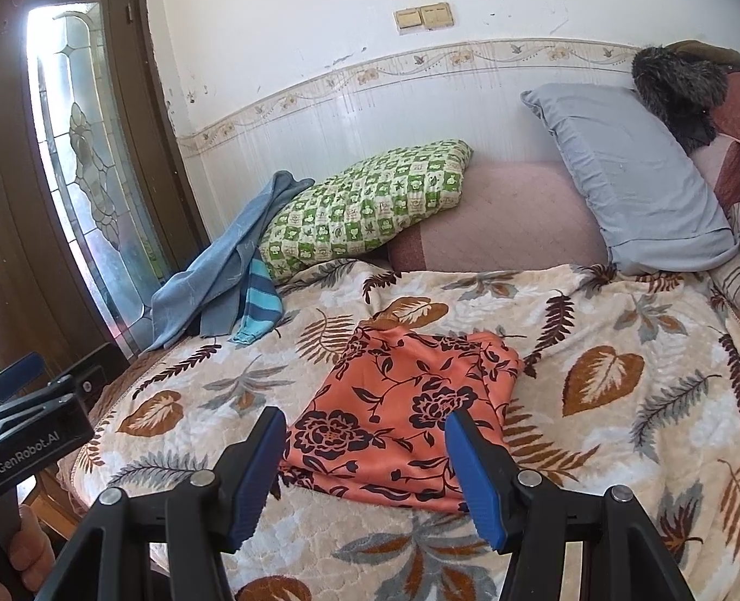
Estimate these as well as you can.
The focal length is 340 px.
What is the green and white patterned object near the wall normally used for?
It is normally used to support a person's head while resting or sleeping.
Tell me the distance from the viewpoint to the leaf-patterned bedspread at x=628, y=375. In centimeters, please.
36.3 centimetres
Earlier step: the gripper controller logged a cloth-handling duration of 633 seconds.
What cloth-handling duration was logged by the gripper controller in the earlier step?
The logged cloth-handling duration was 633 seconds.
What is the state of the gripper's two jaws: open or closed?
Open.
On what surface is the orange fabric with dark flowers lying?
It is lying on a bed covered with a leaf-patterned bedspread.
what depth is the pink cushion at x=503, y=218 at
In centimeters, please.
70.7 centimetres
